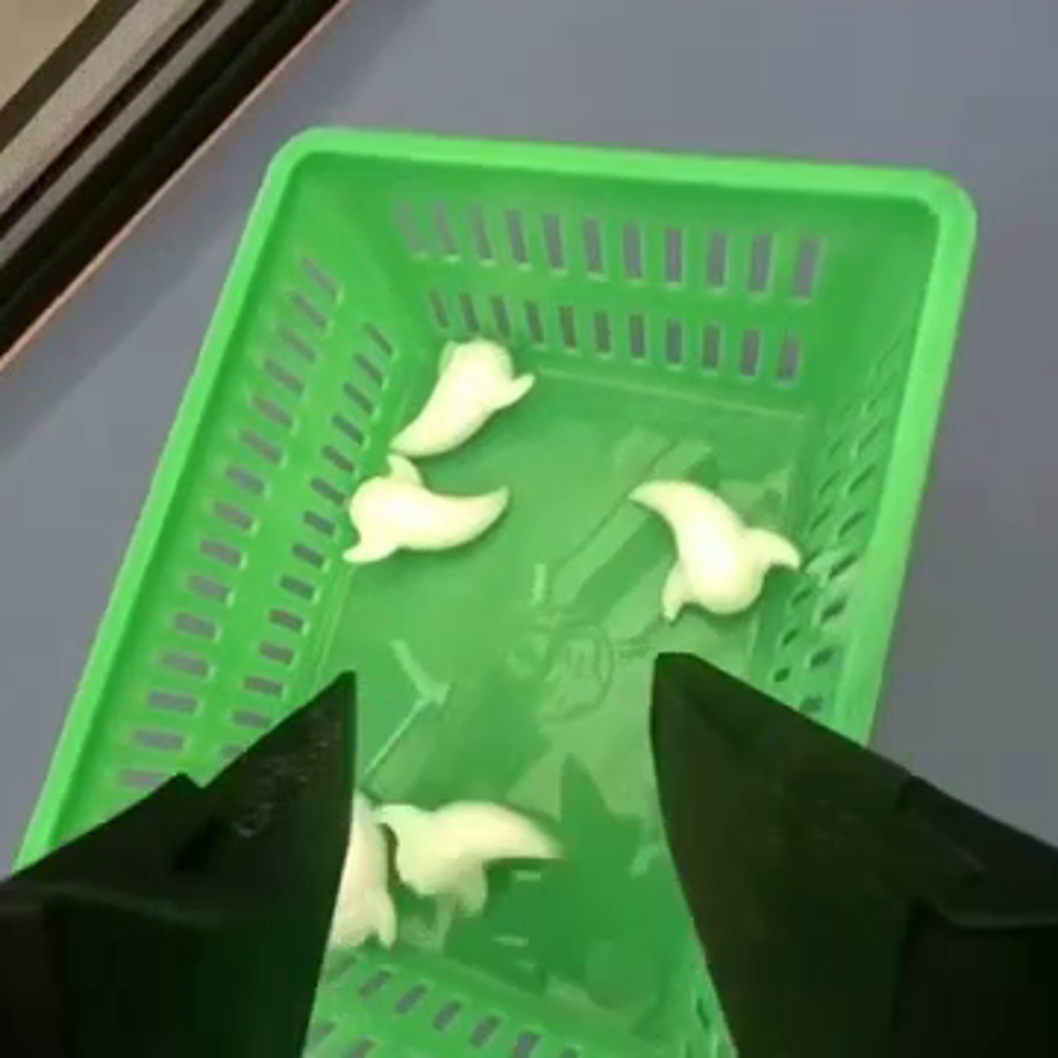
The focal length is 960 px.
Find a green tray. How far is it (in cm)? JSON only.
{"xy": [565, 556], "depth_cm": 19.2}
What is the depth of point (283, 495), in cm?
18.6
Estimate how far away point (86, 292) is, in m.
0.26
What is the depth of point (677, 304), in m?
0.17
